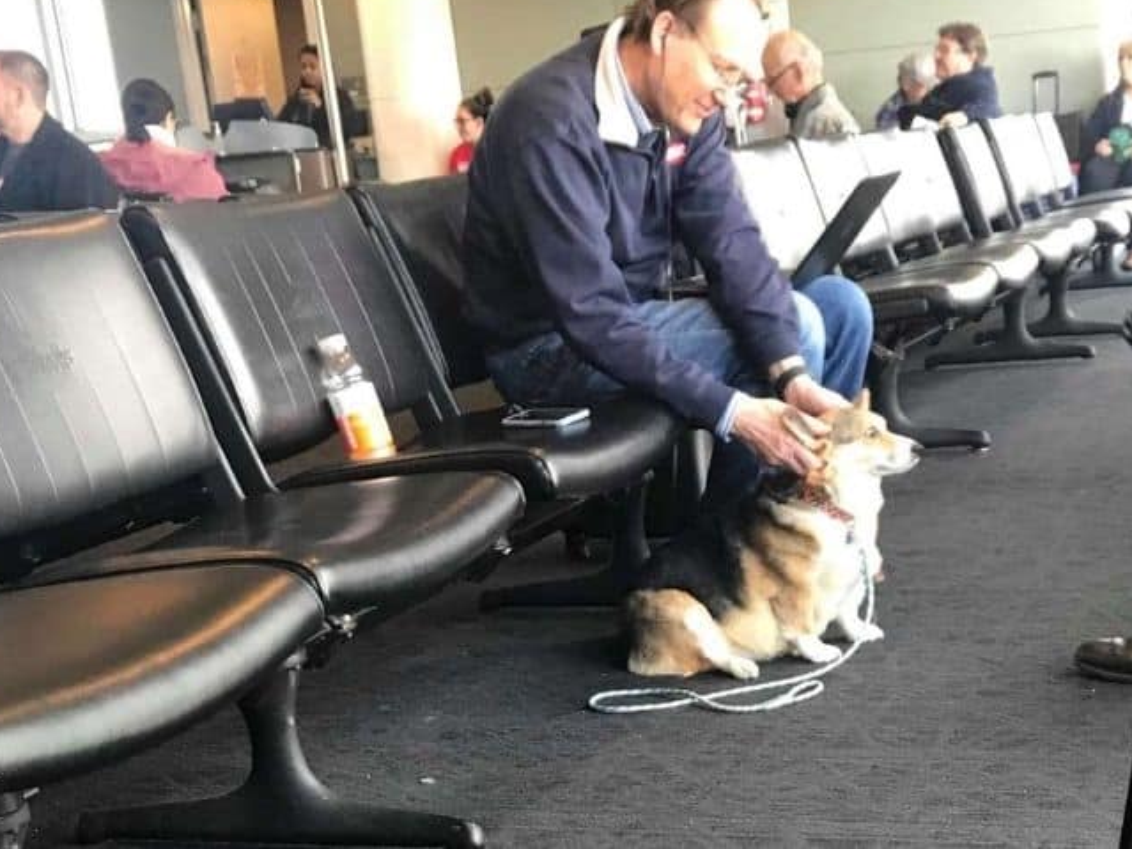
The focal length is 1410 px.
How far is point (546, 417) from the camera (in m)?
2.65
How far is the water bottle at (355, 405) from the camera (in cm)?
261.1
